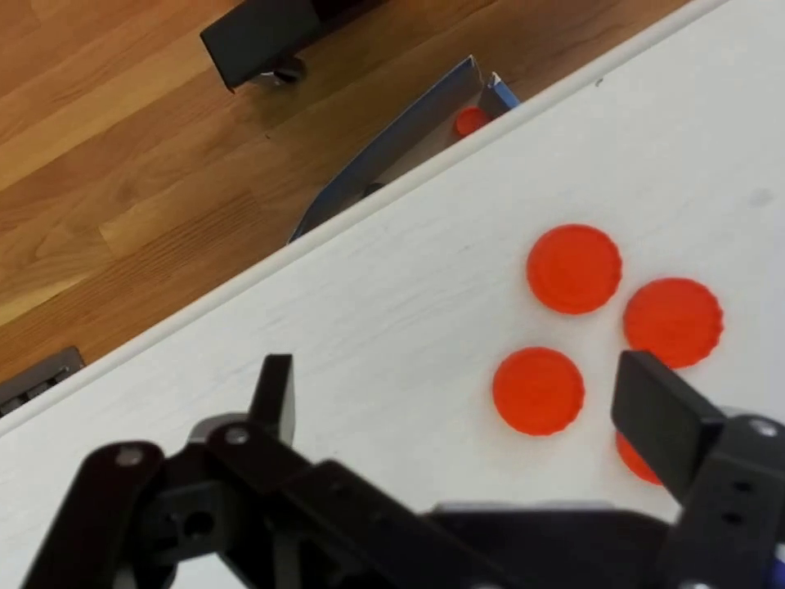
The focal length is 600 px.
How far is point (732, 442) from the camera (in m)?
0.109
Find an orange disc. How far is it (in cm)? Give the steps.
Location: (674, 313)
Opposite edges: (631, 297), (717, 343)
Size in pixels = sqrt((717 - 631)^2 + (343 - 297)^2) = 98 px
Actual size: about 3.3 cm
Distance from the camera = focal length * actual size / size in pixels = 600 * 3.3 / 98 = 20.2 cm
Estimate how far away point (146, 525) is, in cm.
9.4
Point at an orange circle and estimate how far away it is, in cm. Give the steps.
Location: (536, 387)
Opposite edges: (492, 391), (584, 391)
Size in pixels = 584 - 492 = 92 px
Actual size: about 3.2 cm
Distance from the camera = focal length * actual size / size in pixels = 600 * 3.2 / 92 = 20.9 cm
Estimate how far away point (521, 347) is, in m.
0.217
